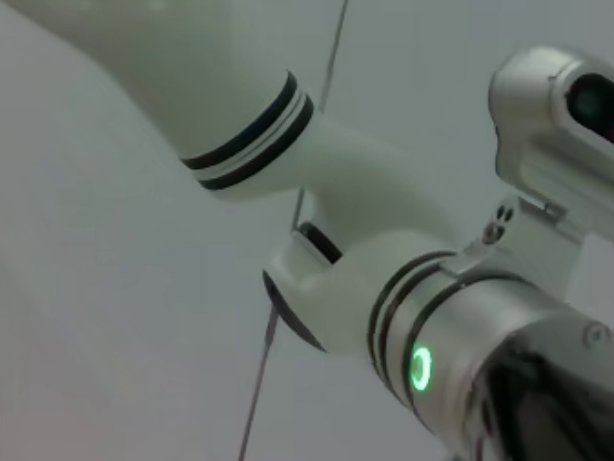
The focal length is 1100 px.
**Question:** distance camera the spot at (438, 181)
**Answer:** Roughly 76.4 cm from the viewpoint.

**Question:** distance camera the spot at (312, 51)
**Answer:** Roughly 74.6 cm from the viewpoint.

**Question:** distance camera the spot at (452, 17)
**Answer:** Roughly 75.4 cm from the viewpoint.

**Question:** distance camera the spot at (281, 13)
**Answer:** Roughly 74.2 cm from the viewpoint.

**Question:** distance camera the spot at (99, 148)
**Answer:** Roughly 73.8 cm from the viewpoint.

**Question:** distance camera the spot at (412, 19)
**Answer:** Roughly 75.1 cm from the viewpoint.

